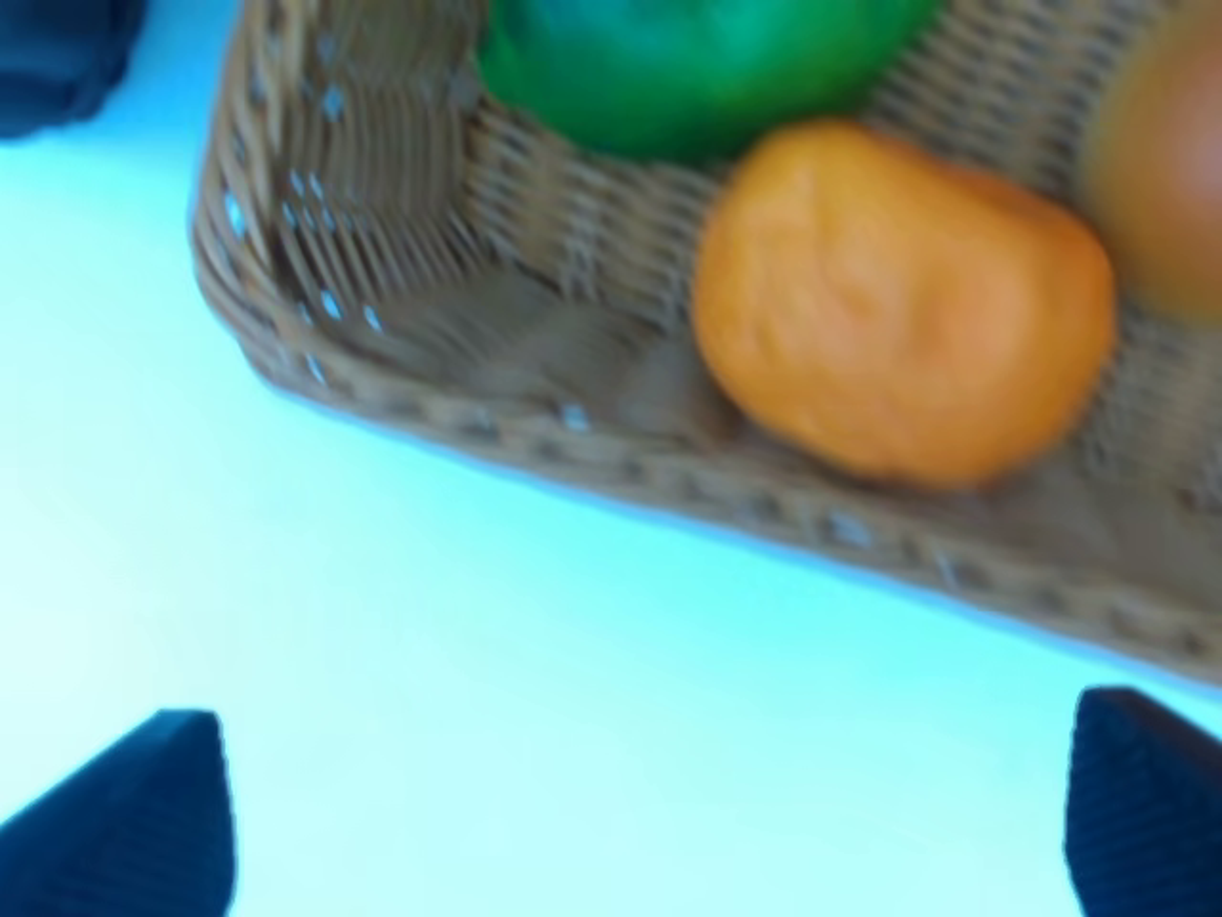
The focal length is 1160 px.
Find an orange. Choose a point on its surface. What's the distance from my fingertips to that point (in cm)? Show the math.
Where the fingertips would meet: at (639, 750), depth ~ 12.0 cm
Orange: at (896, 295), depth ~ 19.5 cm
Forward = object depth - fingertip depth = 19.5 - 12.0 = 7.5 cm
Right of the fingertips ~ 4.4 cm
Down from the fingertips ~ -5.8 cm
Straight-line distance = sqrt(forward**2 + right**2 + down**2) = sqrt(7.5**2 + 4.4**2 + (-5.8)**2) = 10.5 cm
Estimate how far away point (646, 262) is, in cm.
26.3
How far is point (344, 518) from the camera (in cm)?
27.7
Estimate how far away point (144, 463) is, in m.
0.278
